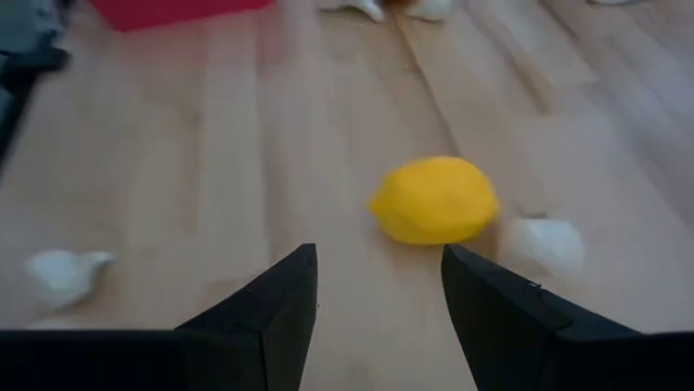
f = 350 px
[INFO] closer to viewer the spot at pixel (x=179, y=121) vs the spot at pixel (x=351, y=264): spot at pixel (x=351, y=264)
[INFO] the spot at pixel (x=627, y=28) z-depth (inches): 12.3
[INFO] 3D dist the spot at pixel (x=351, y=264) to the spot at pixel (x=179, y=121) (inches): 7.2
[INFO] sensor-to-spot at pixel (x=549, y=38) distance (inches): 12.2
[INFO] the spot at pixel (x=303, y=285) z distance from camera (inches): 3.2
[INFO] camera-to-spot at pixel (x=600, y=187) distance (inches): 9.0
